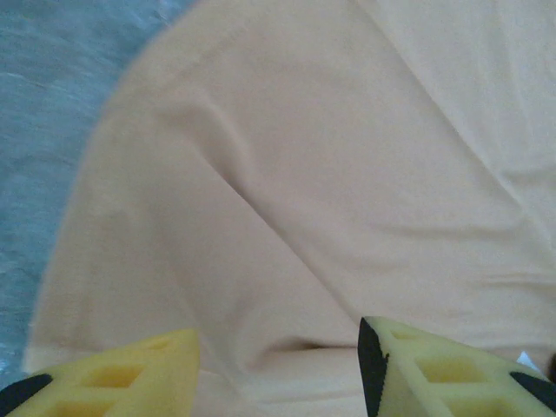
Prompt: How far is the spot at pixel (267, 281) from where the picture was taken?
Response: Approx. 16.7 centimetres

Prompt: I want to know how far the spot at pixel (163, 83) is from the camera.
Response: Approx. 14.3 centimetres

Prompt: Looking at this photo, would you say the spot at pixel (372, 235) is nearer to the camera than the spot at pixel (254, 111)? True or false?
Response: False

